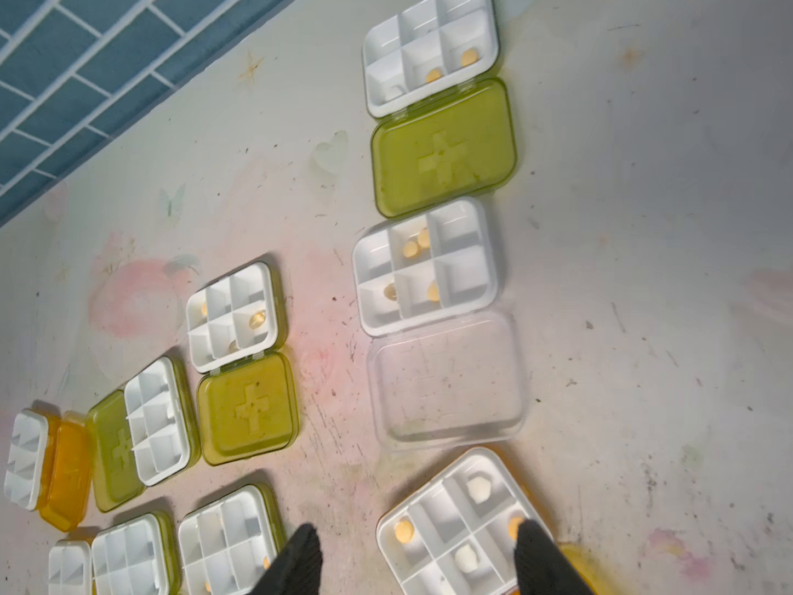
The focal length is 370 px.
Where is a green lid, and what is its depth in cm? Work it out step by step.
Pixel: (441, 151)
Endpoints: (373, 167), (512, 125)
Span in the image = sqrt((512 - 373)^2 + (167 - 125)^2) = 145 px
True span: about 10.1 cm
Distance = focal length * true span / span in the image = 370 * 10.1 / 145 = 25.8 cm
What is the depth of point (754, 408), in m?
0.180
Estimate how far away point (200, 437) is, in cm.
32.9
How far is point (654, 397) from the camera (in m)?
0.196
